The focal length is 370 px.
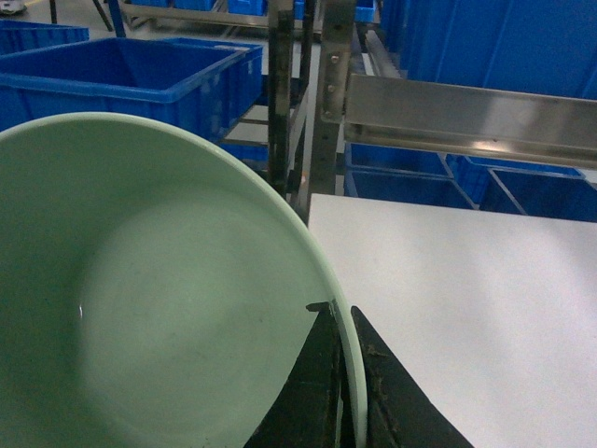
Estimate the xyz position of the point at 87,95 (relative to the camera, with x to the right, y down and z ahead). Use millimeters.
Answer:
(-320, -201, 545)

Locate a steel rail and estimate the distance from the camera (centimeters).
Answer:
(467, 117), 53.2 centimeters

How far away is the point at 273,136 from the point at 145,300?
650 millimetres

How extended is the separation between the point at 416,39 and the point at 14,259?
0.574 m

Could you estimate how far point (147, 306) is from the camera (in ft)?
0.400

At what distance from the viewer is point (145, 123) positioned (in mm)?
70

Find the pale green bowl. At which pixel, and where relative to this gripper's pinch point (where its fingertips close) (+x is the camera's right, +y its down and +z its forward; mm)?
[139,299], offset (-64, -1, 21)

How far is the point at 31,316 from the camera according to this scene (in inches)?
4.66

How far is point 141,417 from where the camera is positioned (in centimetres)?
11.9

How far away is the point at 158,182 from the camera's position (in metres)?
0.105

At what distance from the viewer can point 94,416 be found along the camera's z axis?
0.398 feet

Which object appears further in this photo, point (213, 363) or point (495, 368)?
point (495, 368)

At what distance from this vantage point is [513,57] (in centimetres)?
49.7

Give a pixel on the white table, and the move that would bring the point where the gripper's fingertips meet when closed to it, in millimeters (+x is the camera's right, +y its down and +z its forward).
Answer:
[467, 281], offset (207, 43, 396)

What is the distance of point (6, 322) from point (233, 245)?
7.3 cm

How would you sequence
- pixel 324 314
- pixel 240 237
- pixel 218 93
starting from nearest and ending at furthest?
pixel 324 314
pixel 240 237
pixel 218 93

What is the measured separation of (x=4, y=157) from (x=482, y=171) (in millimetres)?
1386

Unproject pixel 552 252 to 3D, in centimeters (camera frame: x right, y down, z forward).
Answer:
(36.8, 3.0, 55.2)

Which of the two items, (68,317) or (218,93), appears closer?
(68,317)

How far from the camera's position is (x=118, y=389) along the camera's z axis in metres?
0.121
